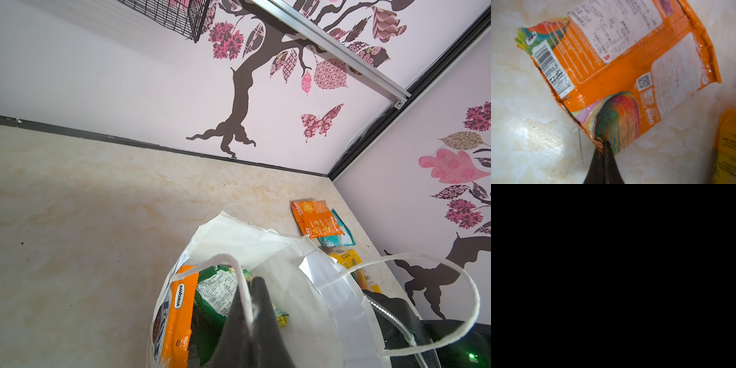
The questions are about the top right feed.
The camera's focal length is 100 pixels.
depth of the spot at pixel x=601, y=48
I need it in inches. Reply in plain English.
The spot at pixel x=601, y=48 sits about 2.8 in away.

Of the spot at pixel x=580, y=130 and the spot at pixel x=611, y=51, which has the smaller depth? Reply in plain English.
The spot at pixel x=611, y=51, it seems.

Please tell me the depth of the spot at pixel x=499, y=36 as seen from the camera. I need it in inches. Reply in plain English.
Maybe 3.4 in.

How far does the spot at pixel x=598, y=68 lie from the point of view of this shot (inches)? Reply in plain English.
Around 2.8 in.

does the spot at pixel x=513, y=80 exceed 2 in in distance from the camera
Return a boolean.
True

